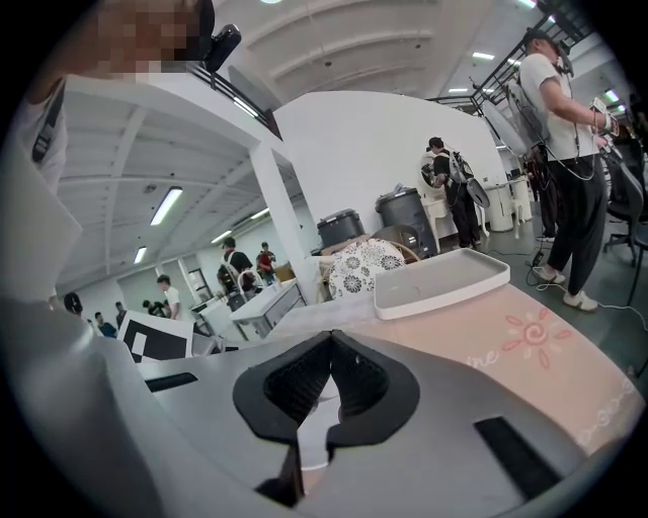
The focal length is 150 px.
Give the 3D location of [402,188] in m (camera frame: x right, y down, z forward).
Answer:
(0.868, -0.834, 1.633)

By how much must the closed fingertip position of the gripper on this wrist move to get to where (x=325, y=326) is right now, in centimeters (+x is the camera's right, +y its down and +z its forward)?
(-0.3, 12.0, 26.6)

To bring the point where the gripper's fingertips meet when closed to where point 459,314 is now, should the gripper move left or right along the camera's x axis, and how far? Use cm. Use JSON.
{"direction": "right", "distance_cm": 24.6}

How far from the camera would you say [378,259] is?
74.8 cm

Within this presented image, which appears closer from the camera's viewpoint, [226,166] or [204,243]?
[226,166]

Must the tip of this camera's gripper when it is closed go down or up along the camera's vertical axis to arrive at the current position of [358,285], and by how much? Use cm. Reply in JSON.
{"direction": "down", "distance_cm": 8.2}

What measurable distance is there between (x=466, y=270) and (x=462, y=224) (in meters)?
2.10

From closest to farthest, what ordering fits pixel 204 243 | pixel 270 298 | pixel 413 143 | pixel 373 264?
pixel 373 264 → pixel 270 298 → pixel 413 143 → pixel 204 243

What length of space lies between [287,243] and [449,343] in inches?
75.99

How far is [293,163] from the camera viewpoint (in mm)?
2519

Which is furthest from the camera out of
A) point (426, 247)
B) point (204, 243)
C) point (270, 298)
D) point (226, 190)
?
point (204, 243)

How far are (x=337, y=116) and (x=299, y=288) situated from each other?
2.98 meters

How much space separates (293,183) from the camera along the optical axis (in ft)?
12.20

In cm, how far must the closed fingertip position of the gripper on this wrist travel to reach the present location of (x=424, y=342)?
20.9

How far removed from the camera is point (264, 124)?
2303 mm

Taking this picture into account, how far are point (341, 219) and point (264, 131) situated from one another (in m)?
1.84

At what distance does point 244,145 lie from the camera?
1569 mm

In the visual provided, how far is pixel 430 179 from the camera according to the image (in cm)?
209.0

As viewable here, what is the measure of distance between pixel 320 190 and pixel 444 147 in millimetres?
2065

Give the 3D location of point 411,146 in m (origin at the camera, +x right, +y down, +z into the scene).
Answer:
(1.378, -1.892, 2.052)

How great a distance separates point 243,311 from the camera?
4.256 feet

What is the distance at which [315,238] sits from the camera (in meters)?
4.33

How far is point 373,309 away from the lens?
1.189 feet

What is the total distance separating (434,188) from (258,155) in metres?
2.75

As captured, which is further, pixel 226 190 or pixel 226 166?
pixel 226 190

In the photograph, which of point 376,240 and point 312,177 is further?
point 312,177

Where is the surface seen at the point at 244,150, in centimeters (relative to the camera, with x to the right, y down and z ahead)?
(-136.1, -174.0, 197.0)
